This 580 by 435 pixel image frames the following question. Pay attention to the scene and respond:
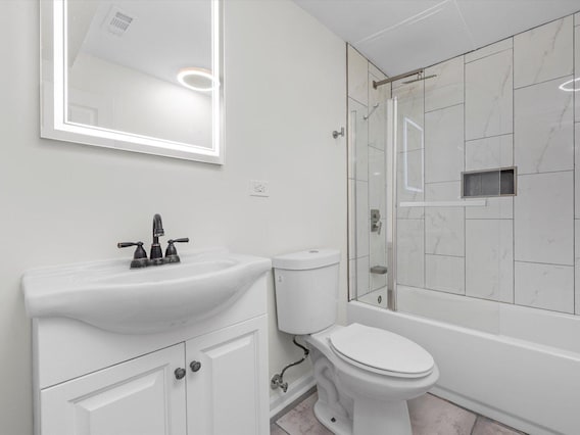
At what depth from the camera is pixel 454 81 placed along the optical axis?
2.21 meters

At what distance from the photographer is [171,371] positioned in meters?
0.86

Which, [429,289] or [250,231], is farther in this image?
[429,289]

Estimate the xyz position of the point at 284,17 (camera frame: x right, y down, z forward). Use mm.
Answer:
(-28, -1150, 1606)

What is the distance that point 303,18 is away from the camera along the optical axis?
1.73m

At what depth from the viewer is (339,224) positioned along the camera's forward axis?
78.2 inches

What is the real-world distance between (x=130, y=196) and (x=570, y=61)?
267 cm

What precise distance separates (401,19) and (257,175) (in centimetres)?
144

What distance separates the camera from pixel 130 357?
31.1 inches

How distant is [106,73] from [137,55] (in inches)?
6.0

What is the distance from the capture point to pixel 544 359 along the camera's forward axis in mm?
1232

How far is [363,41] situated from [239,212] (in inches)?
64.5

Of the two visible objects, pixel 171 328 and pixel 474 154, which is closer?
pixel 171 328

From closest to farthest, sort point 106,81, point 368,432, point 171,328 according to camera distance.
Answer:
point 171,328 → point 106,81 → point 368,432

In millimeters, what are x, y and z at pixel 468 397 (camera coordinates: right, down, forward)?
(970, 976, 1467)

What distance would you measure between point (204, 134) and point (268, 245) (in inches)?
25.0

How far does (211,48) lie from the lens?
1.30 m

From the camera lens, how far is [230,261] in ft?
3.61

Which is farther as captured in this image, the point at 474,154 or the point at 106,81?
the point at 474,154

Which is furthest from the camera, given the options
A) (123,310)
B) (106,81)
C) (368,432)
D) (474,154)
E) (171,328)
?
(474,154)

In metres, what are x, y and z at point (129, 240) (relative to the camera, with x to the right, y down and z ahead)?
(-0.59, 0.08, 1.06)

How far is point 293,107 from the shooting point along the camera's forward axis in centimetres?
167

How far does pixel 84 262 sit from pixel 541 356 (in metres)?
1.94
